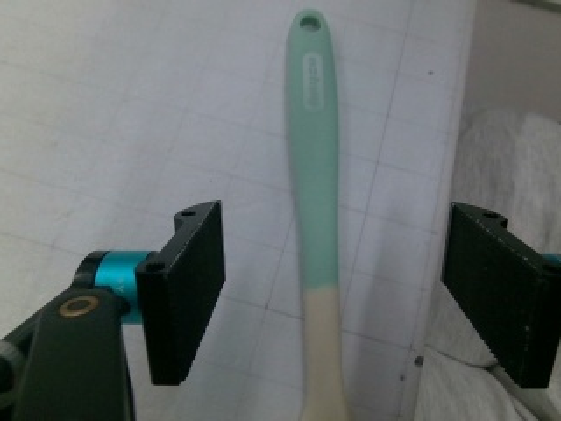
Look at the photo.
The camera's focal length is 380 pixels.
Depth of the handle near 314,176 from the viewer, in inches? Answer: 5.2 inches
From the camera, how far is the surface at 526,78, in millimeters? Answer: 837 millimeters
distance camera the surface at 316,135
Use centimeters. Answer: 13.6 centimeters
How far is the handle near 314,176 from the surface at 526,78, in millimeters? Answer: 940 millimeters
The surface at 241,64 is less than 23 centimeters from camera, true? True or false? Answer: true
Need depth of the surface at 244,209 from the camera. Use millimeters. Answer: 130 millimeters
